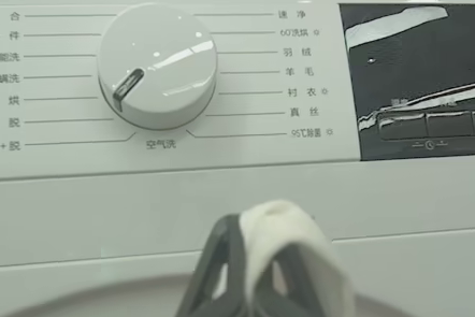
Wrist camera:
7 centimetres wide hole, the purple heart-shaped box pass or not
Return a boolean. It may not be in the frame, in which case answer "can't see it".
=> can't see it
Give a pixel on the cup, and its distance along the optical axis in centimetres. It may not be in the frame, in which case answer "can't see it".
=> can't see it
